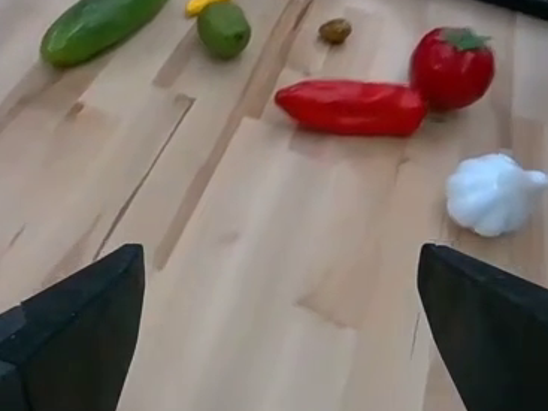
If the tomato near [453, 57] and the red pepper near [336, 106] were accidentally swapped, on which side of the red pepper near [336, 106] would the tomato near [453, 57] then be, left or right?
left
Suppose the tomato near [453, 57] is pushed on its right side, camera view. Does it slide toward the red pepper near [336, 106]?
yes
